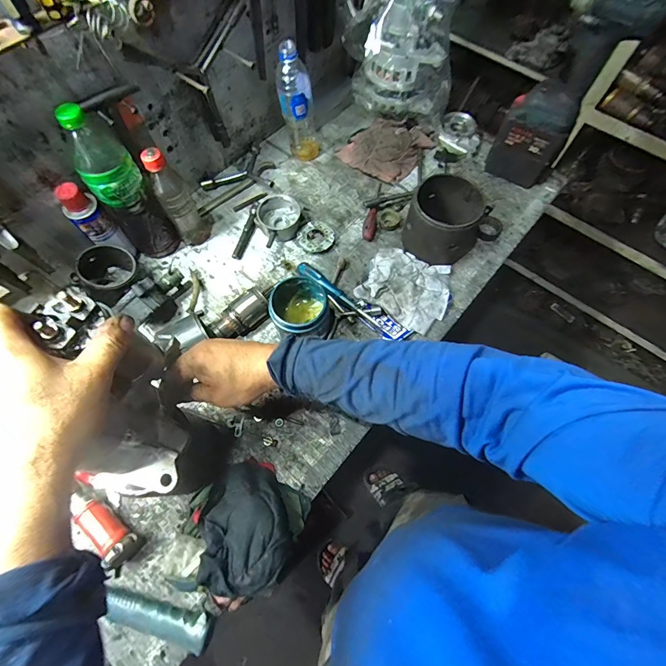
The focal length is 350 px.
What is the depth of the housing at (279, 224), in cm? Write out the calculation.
Edges: (268, 195), (290, 240)
True span ≈ 9.9 cm
Span in pixels = √((290 − 268)² + (240 − 195)²) = 50 px
Depth = focal length × true span ÷ span in pixels = 350 × 9.9 ÷ 50 = 69.3 cm
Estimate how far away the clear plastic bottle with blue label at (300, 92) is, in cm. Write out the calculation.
Edges: (286, 38), (304, 161)
True span ≈ 24.2 cm
Span in pixels = √((304 − 286)² + (161 − 38)²) = 124 px
Depth = focal length × true span ÷ span in pixels = 350 × 24.2 ÷ 124 = 68.3 cm
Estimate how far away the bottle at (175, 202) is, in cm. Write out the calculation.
Edges: (144, 149), (202, 243)
True span ≈ 19.2 cm
Span in pixels = √((202 − 144)² + (243 − 149)²) = 110 px
Depth = focal length × true span ÷ span in pixels = 350 × 19.2 ÷ 110 = 61.1 cm
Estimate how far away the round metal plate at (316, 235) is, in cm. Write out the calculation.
Edges: (296, 238), (335, 237)
True span ≈ 7.6 cm
Span in pixels = √((335 − 296)² + (238 − 237)²) = 39 px
Depth = focal length × true span ÷ span in pixels = 350 × 7.6 ÷ 39 = 68.2 cm
